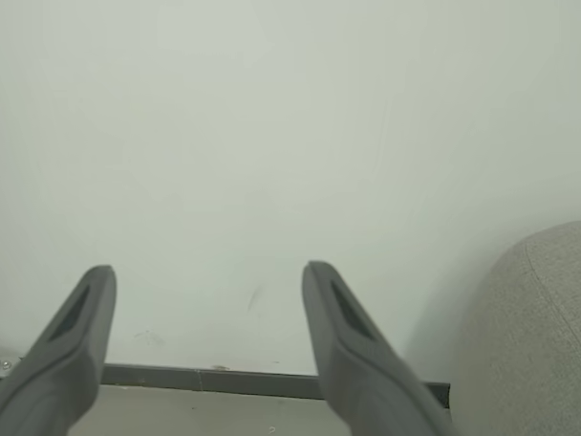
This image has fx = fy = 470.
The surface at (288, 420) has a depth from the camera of 0.703 m.
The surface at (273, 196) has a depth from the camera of 0.578 m.
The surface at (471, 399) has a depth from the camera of 0.489 m.
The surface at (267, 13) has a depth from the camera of 0.485 m.
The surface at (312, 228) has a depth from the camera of 0.595 m.
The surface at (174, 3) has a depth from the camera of 0.484 m.
